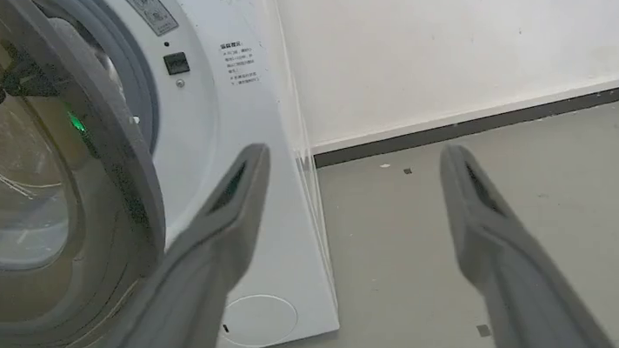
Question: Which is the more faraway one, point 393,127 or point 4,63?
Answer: Point 393,127

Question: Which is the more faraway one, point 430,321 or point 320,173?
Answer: Point 320,173

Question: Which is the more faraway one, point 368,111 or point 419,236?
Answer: Point 368,111

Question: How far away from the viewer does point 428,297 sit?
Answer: ~0.733 m

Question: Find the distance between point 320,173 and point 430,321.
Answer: ~0.507 m

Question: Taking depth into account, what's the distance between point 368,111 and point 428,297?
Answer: ~0.481 m

